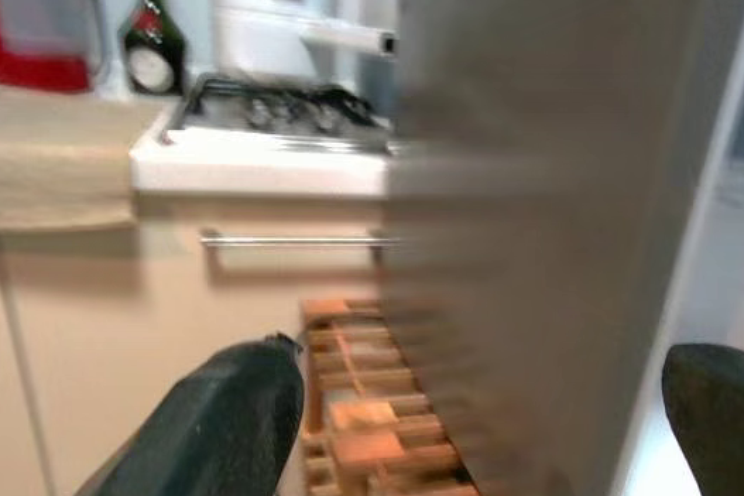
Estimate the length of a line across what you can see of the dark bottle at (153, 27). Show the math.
Physical size: about 8.0 cm
Endpoints: (122, 27), (177, 27)
Apparent size = 177 - 122 = 55 px
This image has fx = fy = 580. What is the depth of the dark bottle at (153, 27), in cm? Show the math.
Distance from the camera = focal length * physical size / apparent size = 580 * 8.0 / 55 = 84.4 cm
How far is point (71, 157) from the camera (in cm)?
51.1
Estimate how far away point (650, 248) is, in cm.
24.0
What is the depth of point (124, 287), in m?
0.59
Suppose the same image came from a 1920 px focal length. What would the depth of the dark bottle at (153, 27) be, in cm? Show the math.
Distance from the camera = focal length * physical size / apparent size = 1920 * 8.0 / 55 = 279.3 cm
